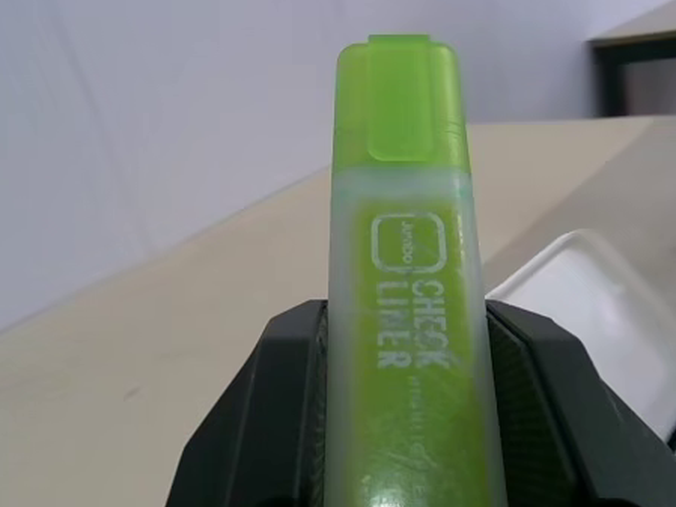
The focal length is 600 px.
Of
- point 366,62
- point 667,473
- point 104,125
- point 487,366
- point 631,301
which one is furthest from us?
point 104,125

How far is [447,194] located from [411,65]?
0.028 metres

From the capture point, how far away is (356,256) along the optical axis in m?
0.090

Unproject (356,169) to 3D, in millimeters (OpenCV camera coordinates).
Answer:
(3, -14, 98)

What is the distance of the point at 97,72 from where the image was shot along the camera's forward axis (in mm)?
628

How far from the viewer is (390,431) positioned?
0.247 feet

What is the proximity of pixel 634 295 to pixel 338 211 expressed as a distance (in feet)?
0.721

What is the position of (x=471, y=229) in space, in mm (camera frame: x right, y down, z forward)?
(21, -4, 93)

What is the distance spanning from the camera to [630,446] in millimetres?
60

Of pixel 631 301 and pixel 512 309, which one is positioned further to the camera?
pixel 631 301

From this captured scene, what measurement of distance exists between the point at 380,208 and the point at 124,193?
24.44 inches

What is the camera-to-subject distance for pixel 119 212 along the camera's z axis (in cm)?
66.4

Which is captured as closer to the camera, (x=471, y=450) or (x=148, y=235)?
(x=471, y=450)

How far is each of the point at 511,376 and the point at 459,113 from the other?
5.1 cm

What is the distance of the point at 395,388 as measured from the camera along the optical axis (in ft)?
0.256

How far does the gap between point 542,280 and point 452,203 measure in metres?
0.172

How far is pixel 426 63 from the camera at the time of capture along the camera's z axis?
0.356 ft

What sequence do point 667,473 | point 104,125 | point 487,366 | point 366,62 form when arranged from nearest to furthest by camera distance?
1. point 667,473
2. point 487,366
3. point 366,62
4. point 104,125

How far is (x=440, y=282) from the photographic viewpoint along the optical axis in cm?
8.6

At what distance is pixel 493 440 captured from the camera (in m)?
0.075

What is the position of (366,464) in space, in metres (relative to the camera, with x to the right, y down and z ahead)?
(0.004, 0.026, 0.074)

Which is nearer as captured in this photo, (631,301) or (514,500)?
(514,500)
